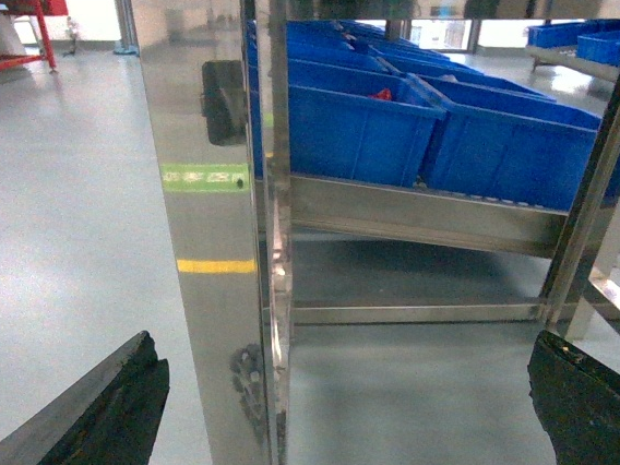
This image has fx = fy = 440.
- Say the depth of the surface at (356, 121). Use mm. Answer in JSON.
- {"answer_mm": 813}
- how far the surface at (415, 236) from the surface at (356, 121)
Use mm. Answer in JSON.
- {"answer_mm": 262}
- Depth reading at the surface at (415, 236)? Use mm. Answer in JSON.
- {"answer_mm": 898}
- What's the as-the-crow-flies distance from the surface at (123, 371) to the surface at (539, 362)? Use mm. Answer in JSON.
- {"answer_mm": 86}
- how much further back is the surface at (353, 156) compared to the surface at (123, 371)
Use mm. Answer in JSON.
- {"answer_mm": 767}
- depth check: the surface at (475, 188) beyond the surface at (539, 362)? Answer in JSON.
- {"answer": true}
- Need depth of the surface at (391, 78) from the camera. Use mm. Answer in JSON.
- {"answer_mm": 1080}
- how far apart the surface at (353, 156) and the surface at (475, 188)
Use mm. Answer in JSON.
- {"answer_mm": 267}
